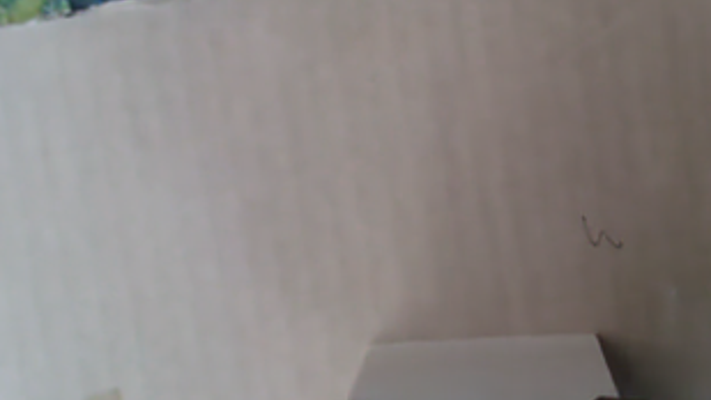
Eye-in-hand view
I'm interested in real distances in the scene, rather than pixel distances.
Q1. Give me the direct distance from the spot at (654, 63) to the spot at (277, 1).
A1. ~9.9cm.

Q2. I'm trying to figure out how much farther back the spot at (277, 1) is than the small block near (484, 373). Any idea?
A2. ~6.0cm.

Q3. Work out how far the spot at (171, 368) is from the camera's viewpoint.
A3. ~28.5cm.

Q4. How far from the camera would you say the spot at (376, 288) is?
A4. ~27.5cm.

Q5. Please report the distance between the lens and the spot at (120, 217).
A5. ~28.2cm.

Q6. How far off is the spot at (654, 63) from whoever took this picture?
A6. ~26.0cm.

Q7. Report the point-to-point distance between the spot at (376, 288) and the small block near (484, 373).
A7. ~6.9cm.

